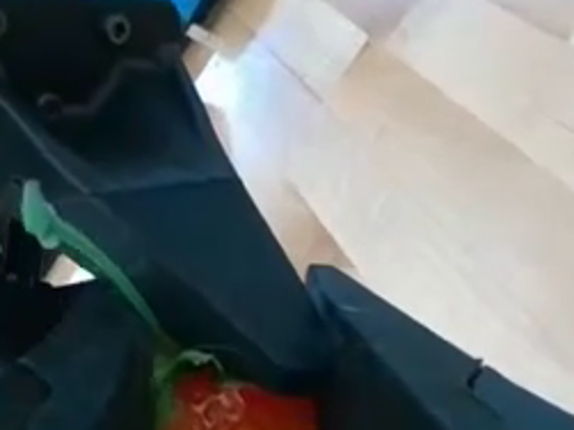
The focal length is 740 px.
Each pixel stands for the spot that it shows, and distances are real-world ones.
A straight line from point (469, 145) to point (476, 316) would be 3.2 in long.
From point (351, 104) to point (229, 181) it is 12.9 in.
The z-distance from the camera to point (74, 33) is 4.7 in.
